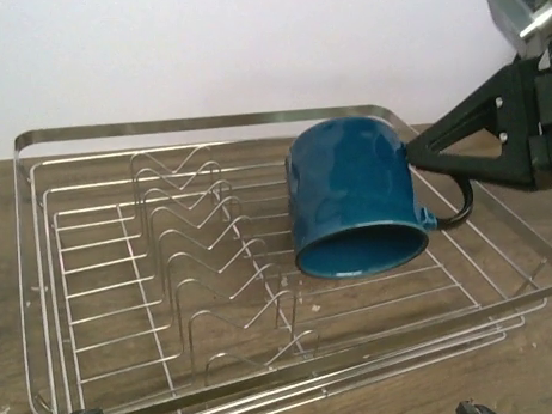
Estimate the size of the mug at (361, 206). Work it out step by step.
Actual size ≈ 11.1 cm
Edges: (350, 117), (370, 274)
Size in pixels = √((370 − 350)² + (274 − 117)²) = 158 px
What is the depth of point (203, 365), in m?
0.397
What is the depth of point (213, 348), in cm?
41.1
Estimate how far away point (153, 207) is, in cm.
54.2
